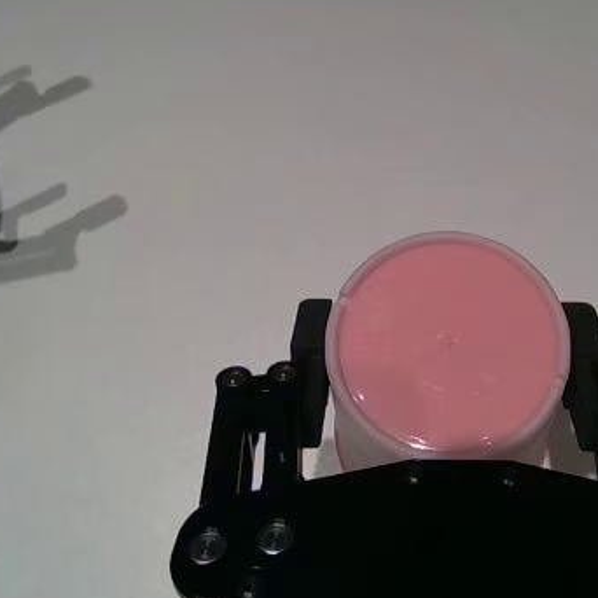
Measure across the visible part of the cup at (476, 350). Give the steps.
Real size ~ 5.5 cm
Endpoints: (326, 352), (570, 349)
Apparent size = sqrt((570 - 326)**2 + (352 - 349)**2) = 244 px
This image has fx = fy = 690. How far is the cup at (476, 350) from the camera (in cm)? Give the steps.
Distance = focal length * real size / apparent size = 690 * 5.5 / 244 = 15.6 cm
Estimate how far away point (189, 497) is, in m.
0.24
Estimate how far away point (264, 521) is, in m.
0.11
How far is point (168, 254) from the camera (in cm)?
28.3
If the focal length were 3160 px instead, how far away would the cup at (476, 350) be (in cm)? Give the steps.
Distance = focal length * real size / apparent size = 3160 * 5.5 / 244 = 71.2 cm
